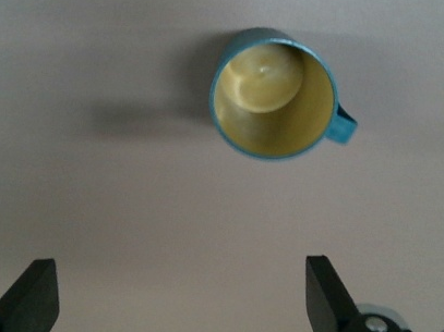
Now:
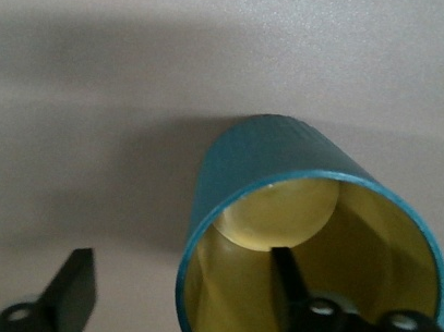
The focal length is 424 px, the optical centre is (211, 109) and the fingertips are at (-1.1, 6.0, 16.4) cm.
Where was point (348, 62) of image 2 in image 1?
out of view
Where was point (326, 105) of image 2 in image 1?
[293, 19]
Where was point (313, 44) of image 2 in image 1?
out of view
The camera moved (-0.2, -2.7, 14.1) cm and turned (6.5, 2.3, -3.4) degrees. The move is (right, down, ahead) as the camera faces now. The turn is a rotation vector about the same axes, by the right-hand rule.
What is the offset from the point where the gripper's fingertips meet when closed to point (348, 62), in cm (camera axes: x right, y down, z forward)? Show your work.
Match in image 1: out of view, so can't triangulate
Depth by eye ≈ 20.2 cm
Right of the camera = (x - centre x) · depth / focal length = (348 - 211) · 20.2 / 424 = 6.5 cm
Down from the camera = (y - centre y) · depth / focal length = (62 - 109) · 20.2 / 424 = -2.2 cm
From the fingertips = (right, down, depth) - fingertips = (6.5, -2.2, 20.2) - (-1.1, 6.0, 16.4) = (7.6, -8.2, 3.8) cm
Between the fingers? no
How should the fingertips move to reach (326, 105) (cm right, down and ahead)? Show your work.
Match in image 1: (293, 19)
Lens distortion: small
Corrected for the turn = (293, 19) rotated by (-6.5, -2.3, 3.4) degrees = (278, 73)
Shift in x = 278 - 326 = -48 px
Pixels from centre = 278 - 211 = 67 px
Depth = (focal length · move right - pixels from centre · move ahead) / shift = (424 · (-0.2) - 67 · 14.1) / (-48) = (-84.8 - 944.7) / (-48) = -1029.5 / (-48) = 21.4 cm
Right of the camera = (x - centre x) · depth / focal length = (326 - 211) · 21.4 / 424 = 5.8 cm
Down from the camera = (y - centre y) · depth / focal length = (105 - 109) · 21.4 / 424 = -0.2 cm
From the fingertips = (right, down, depth) - fingertips = (5.8, -0.2, 21.4) - (-1.1, 6.0, 16.4) = (6.9, -6.2, 5.0) cm
Between the fingers? no
